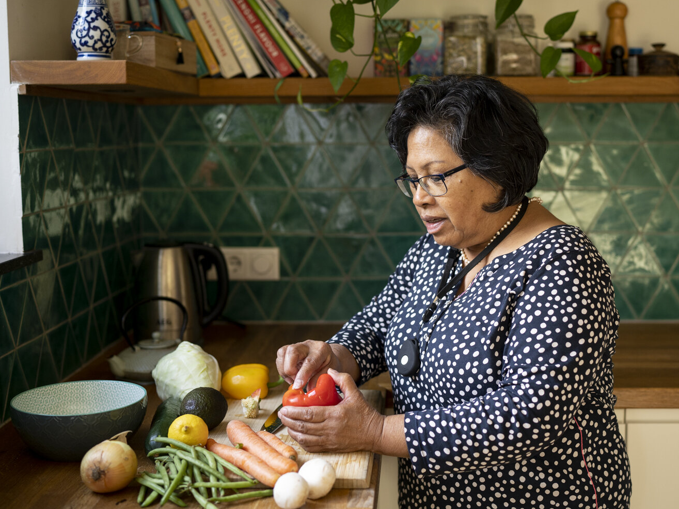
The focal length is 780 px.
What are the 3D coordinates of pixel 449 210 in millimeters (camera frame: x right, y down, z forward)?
(192, -77, 1365)

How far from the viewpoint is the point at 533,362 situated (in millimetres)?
1210

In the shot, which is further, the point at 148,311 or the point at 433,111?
the point at 148,311

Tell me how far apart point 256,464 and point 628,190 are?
4.97 ft

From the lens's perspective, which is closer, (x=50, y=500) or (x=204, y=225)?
(x=50, y=500)

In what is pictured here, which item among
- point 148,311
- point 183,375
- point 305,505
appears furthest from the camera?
point 148,311

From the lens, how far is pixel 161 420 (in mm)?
1342

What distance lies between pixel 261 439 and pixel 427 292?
0.44 m

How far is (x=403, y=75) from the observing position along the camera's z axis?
2089mm

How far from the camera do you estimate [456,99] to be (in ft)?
4.37

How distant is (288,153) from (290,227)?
22 cm

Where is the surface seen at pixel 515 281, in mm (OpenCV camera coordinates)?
(292, 44, 1300)

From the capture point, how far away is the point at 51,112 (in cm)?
170

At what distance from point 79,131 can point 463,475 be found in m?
1.19

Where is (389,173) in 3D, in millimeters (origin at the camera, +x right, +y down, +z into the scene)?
(146, -235, 2279)

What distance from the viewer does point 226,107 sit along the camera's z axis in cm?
227

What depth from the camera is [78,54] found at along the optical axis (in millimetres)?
1558

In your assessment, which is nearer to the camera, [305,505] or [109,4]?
[305,505]

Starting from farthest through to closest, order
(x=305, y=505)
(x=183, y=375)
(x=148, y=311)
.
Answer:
(x=148, y=311) > (x=183, y=375) > (x=305, y=505)

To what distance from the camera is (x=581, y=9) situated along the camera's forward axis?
2.19 meters

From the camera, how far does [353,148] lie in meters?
2.28

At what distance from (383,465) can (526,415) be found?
57 cm

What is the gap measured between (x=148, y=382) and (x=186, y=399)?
0.36 m
